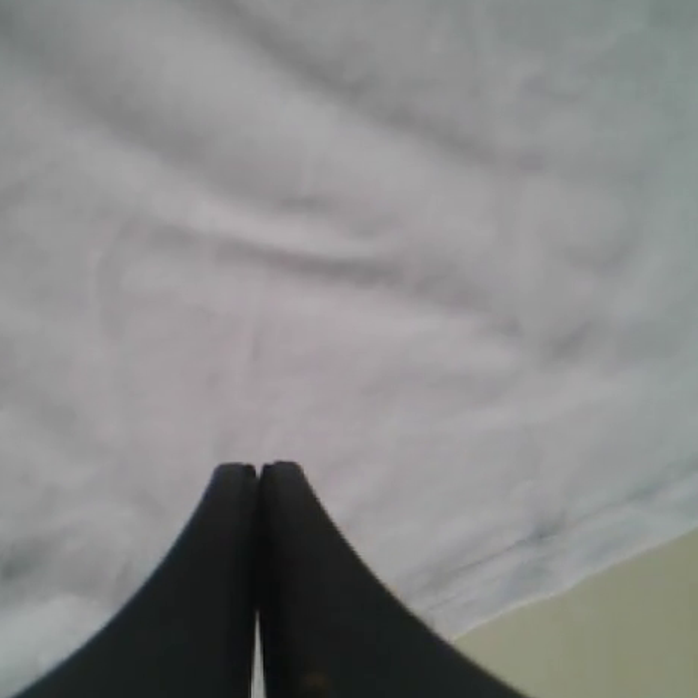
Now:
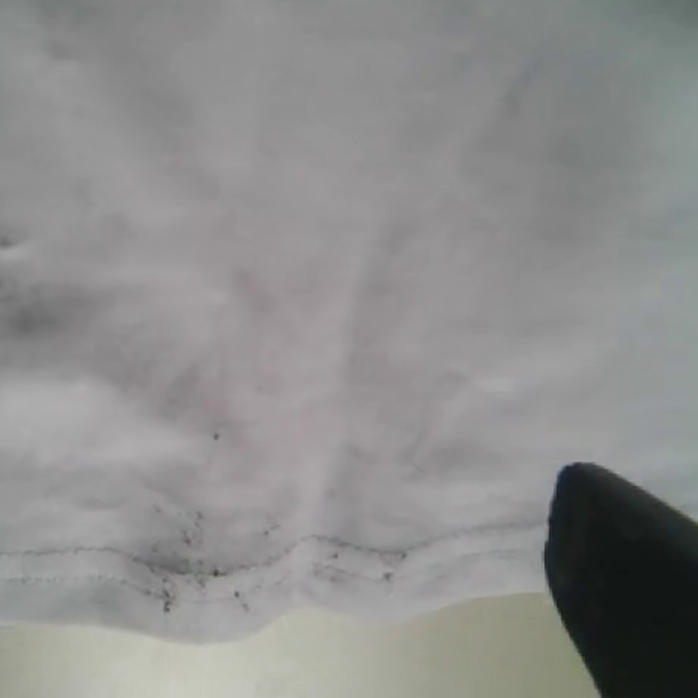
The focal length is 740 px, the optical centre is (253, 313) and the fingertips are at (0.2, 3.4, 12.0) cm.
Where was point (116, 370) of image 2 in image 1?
[77, 582]
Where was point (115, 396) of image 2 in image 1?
[80, 601]
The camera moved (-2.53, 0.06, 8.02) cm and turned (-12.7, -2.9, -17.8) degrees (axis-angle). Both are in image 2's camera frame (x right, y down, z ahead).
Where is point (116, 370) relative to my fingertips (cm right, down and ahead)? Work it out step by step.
In image 1: (77, 582)
Lens distortion: small, but the point shifts too little to triangulate reliably
Estimated depth ~ 13.7 cm
Right of the camera = (x - centre x) * depth / focal length = (116 - 253) * 13.7 / 740 = -2.5 cm
Down from the camera = (y - centre y) * depth / focal length = (370 - 313) * 13.7 / 740 = 1.1 cm
Offset = (right, down, depth) - fingertips = (-2.5, 1.1, 13.7) - (0.2, 3.4, 12.0) = (-2.7, -2.3, 1.7) cm
If I closed now, would that point be between the fingertips? no
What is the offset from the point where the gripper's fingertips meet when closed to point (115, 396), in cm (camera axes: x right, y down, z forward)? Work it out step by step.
In image 1: (80, 601)
Lens distortion: small, but the point shifts too little to triangulate reliably
Estimated depth ~ 14.0 cm
Right of the camera = (x - centre x) * depth / focal length = (115 - 253) * 14.0 / 740 = -2.6 cm
Down from the camera = (y - centre y) * depth / focal length = (396 - 313) * 14.0 / 740 = 1.6 cm
Offset = (right, down, depth) - fingertips = (-2.6, 1.6, 14.0) - (0.2, 3.4, 12.0) = (-2.8, -1.8, 2.0) cm
If I closed now, would that point be between the fingertips? no
